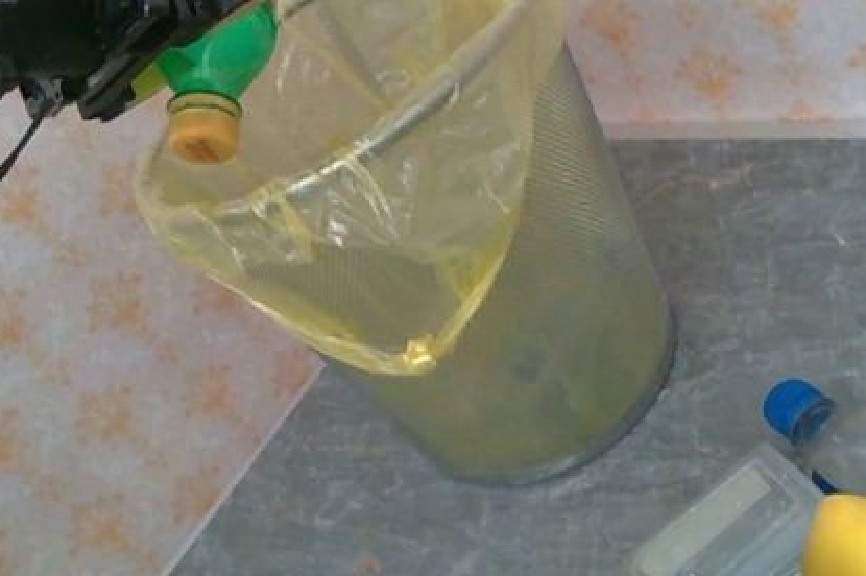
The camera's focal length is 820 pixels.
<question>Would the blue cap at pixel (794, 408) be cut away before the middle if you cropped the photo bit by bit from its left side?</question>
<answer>no</answer>
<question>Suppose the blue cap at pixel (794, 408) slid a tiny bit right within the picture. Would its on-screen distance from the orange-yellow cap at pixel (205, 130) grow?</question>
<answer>yes</answer>
